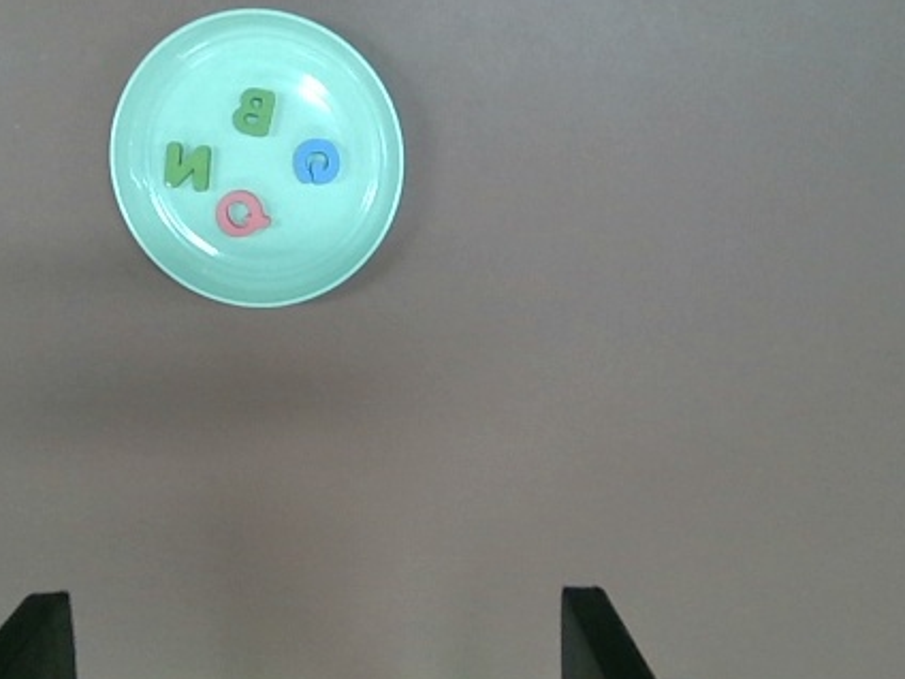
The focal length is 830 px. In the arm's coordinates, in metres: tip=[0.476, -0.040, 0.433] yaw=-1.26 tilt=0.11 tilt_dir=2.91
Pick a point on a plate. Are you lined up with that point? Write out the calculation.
Plate: pixel (255, 133)
Spot straight below the gripper: (386, 256)
Offset right in the picture ≈ -0.091 m
Offset up in the picture ≈ 0.087 m
Picture right, in the arm's axes = (cos(yaw), sin(yaw)) = (cos(-1.26), sin(-1.26)) = (0.306, -0.952)
Picture up, in the arm's axes = (-sin(yaw), cos(yaw)) = (0.952, 0.306)
Move = offset right × picture right + offset up × picture up = -0.091 × (0.306, -0.952) + 0.087 × (0.952, 0.306) = (0.055, 0.113) m
Goal = tip + move = (0.476, -0.040) + (0.055, 0.113) = (0.531, 0.073) m
Length of the move = √(0.055² + 0.113²) = 0.126 m
Lined up (within 0.02 m)? 0.126 ≥ 0.02, so no
